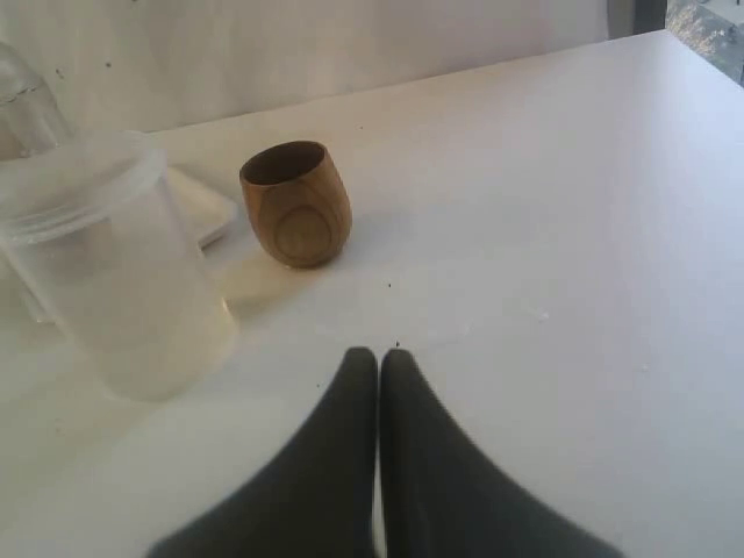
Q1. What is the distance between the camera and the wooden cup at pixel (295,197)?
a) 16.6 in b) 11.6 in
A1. a

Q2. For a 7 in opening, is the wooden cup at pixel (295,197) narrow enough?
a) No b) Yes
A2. b

